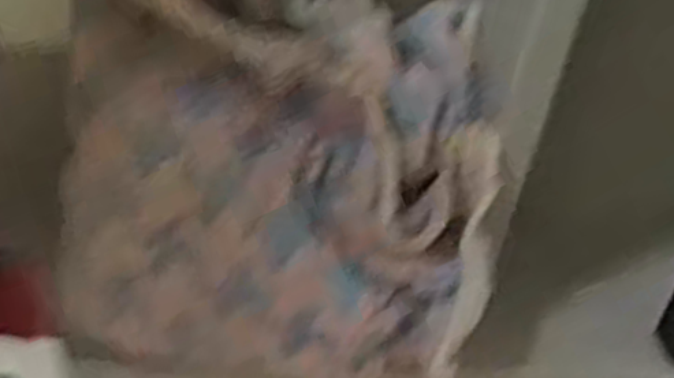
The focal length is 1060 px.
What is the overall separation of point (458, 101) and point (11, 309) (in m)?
0.21

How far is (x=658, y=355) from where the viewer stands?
18.01 inches

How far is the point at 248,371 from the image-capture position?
0.40 metres

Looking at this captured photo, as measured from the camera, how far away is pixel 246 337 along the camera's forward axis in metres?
0.38

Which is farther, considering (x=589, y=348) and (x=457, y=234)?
(x=589, y=348)

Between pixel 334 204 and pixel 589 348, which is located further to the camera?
pixel 589 348

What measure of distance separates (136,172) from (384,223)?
90mm

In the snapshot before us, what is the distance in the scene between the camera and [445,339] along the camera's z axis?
386 millimetres

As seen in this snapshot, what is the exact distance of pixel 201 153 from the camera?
0.38m

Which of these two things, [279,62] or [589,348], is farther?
[589,348]

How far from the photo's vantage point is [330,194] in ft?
1.29

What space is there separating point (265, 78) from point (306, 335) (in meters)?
0.09

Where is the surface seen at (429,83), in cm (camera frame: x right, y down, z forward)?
(3.4, -3.9, 39.4)

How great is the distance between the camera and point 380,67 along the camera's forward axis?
379mm

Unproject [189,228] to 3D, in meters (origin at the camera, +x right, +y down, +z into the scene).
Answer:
(-0.052, 0.014, 0.374)

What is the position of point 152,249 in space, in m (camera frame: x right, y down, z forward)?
(-0.066, 0.022, 0.379)

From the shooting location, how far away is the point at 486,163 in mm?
379

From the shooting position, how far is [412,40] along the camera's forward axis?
15.47 inches

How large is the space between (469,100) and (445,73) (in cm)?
1.4

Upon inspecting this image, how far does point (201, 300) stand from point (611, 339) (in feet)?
0.62

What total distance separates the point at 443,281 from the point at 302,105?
8.2 cm
